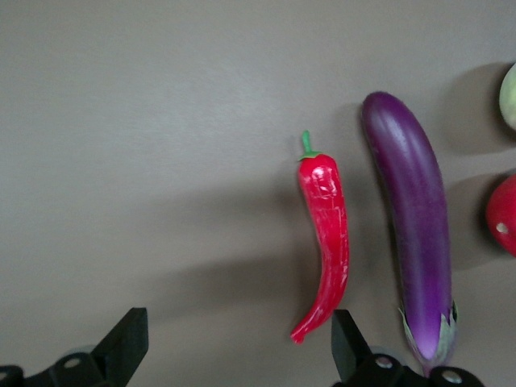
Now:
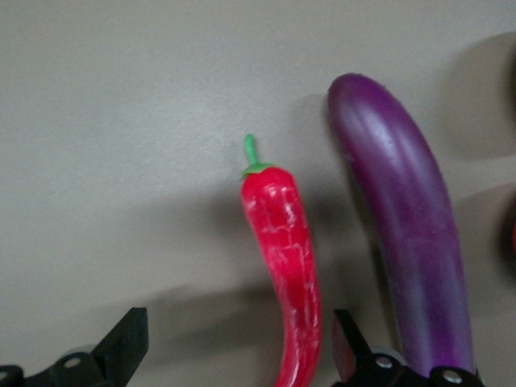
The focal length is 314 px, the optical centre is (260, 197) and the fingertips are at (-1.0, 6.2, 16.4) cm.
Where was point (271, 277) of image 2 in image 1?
[316, 230]
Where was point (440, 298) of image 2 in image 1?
[431, 247]
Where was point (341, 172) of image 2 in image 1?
[367, 159]
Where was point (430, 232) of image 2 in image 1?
[427, 202]
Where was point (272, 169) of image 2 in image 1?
[322, 155]
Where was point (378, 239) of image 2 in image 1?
[391, 207]
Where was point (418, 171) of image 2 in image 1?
[422, 161]
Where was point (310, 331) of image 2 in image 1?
[341, 268]
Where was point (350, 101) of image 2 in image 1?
[378, 111]
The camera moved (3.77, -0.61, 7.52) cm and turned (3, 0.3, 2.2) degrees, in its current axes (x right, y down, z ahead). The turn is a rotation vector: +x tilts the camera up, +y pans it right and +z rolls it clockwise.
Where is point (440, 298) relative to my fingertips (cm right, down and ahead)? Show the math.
Match in image 1: (431, 247)
Lens distortion: small
Without the rotation = (431, 247) rotated by (-3, -0.3, -2.2) degrees = (433, 257)
Disparity in y = 257 - 298 = -41 px
Pixels from centre = 257 - 197 = 60 px
Depth = (focal length * move down - pixels from centre * move ahead) / disparity = (314 * (-0.61) - 60 * 7.52) / (-41) = (-191.54 - 451.2) / (-41) = -642.74 / (-41) = 15.7 cm
Right of the camera ≈ 9.1 cm
Down from the camera ≈ 5.2 cm
Offset = (right, down, depth) - fingertips = (9.1, 5.2, 15.7) - (-1.0, 6.2, 16.4) = (10.1, -1.0, -0.7) cm
Between the fingers? no
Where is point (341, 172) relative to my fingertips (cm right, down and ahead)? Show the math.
Match in image 1: (367, 159)
Lens distortion: small
Without the rotation = (367, 159) rotated by (-3, -0.3, -2.2) degrees = (363, 172)
Disparity in x = 363 - 341 = 22 px
Pixels from centre = 363 - 260 = 103 px
Depth = (focal length * move right - pixels from centre * move ahead) / disparity = (314 * 3.77 - 103 * 7.52) / 22 = (1183.78 - 774.56) / 22 = 409.22 / 22 = 18.6 cm
Right of the camera = (x - centre x) * depth / focal length = (341 - 260) * 18.6 / 314 = 4.8 cm
Down from the camera = (y - centre y) * depth / focal length = (172 - 197) * 18.6 / 314 = -1.5 cm
Offset = (right, down, depth) - fingertips = (4.8, -1.5, 18.6) - (-1.0, 6.2, 16.4) = (5.8, -7.7, 2.2) cm
Between the fingers? no
